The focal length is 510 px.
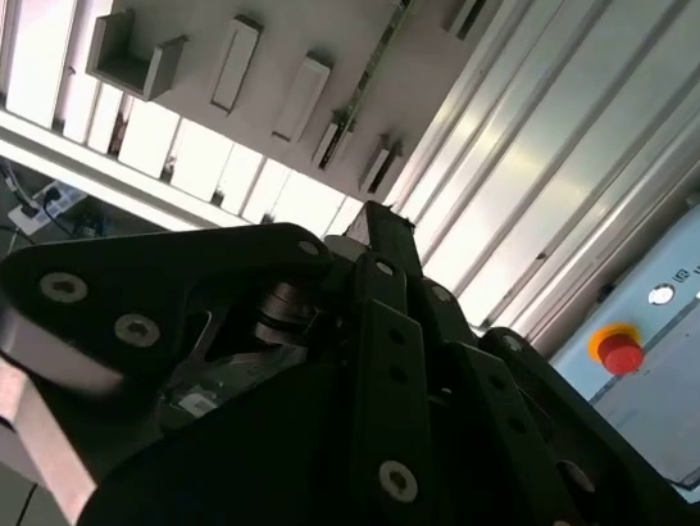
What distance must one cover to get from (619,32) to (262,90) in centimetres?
22.2

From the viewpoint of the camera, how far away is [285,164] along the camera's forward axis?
351 mm

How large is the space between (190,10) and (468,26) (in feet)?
0.54

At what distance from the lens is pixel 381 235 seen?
0.15 meters

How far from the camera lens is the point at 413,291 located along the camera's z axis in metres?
0.13

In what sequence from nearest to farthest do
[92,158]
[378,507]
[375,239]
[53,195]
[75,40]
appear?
[378,507] → [375,239] → [75,40] → [92,158] → [53,195]

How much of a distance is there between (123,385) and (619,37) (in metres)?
0.34

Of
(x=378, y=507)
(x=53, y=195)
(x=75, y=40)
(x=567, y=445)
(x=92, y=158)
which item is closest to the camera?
(x=378, y=507)

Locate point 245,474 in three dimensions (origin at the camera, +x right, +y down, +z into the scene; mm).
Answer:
(-13, 27, 65)

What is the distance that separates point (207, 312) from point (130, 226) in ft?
4.41

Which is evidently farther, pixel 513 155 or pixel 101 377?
pixel 513 155

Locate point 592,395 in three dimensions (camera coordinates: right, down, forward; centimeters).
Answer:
(19.4, 10.6, 40.4)

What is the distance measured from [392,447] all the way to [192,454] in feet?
0.09

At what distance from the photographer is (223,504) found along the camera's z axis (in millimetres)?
60

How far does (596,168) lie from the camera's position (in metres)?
0.35

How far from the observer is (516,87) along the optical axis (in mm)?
325

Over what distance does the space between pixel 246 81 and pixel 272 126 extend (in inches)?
1.26

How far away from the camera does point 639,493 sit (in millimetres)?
88

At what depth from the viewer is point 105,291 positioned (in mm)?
78

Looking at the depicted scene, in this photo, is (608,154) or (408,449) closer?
(408,449)

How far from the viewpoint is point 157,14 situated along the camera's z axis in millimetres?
304

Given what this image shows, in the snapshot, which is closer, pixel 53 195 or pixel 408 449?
pixel 408 449

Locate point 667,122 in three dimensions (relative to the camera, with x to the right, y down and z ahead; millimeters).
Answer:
(209, -92, 332)
